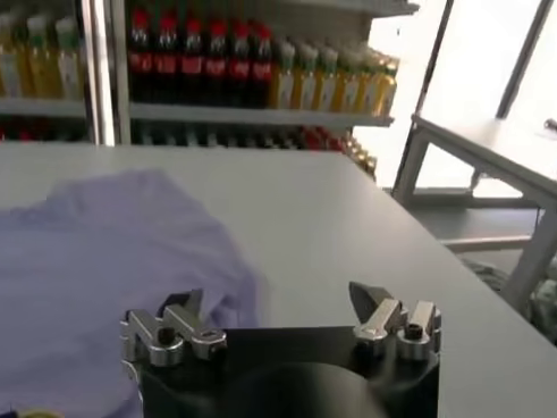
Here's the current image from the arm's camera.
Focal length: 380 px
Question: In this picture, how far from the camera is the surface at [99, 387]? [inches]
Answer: 9.6

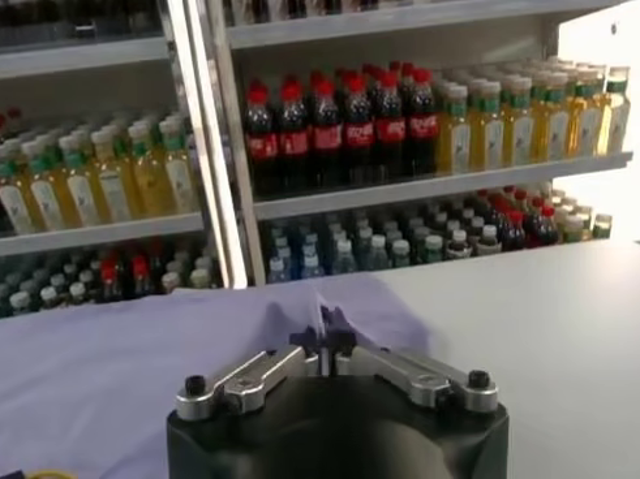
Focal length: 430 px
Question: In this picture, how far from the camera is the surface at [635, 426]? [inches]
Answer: 9.8

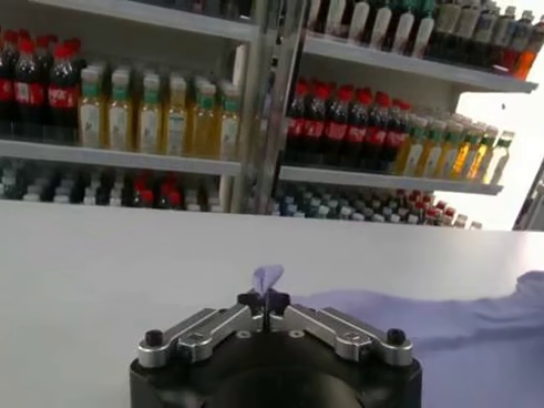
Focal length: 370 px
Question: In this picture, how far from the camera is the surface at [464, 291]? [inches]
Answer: 17.7

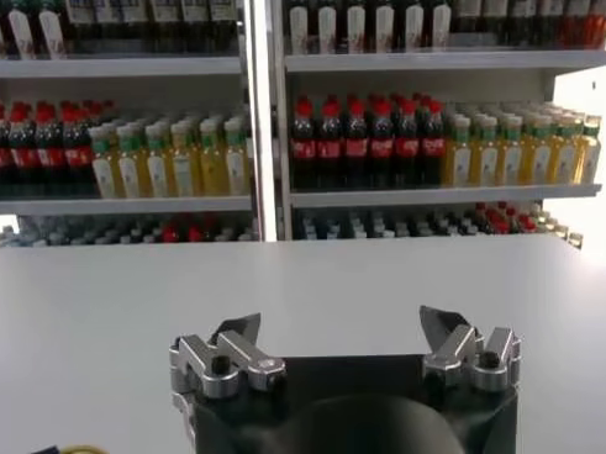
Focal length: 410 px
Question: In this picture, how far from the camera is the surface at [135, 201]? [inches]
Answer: 45.5

